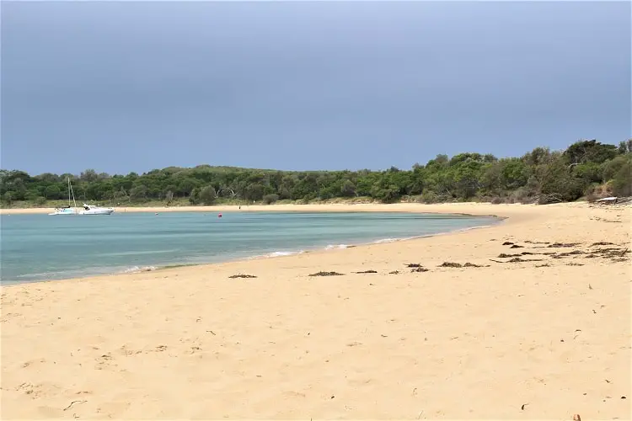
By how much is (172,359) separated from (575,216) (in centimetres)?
2813

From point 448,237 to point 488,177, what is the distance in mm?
50514

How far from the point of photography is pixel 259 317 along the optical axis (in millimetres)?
6461

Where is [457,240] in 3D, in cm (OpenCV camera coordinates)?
(554, 117, 1911)

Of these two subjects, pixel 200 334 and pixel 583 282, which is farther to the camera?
pixel 583 282

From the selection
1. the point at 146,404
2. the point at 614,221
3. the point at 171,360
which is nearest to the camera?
the point at 146,404

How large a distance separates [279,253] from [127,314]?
11.3m

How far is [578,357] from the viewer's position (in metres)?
4.43

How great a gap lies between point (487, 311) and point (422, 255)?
8387mm

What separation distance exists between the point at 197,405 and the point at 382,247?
14.5 m

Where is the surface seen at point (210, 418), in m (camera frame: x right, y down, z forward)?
(-0.79, 1.55, 3.63)

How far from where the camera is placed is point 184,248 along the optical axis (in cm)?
2156

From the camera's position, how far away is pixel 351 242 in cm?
2158

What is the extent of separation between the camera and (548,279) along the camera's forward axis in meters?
8.35

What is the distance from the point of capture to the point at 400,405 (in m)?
3.70

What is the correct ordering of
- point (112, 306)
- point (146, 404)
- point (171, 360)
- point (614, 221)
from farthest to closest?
point (614, 221) → point (112, 306) → point (171, 360) → point (146, 404)

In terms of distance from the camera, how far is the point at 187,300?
7.66m

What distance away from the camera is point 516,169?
63875 mm

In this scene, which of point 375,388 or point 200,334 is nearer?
point 375,388

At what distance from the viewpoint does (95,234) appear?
113 ft

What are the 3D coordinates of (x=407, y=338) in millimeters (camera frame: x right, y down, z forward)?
(988, 1389, 5258)

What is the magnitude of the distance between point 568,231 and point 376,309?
1581 centimetres

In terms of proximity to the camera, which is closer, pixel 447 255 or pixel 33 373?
pixel 33 373
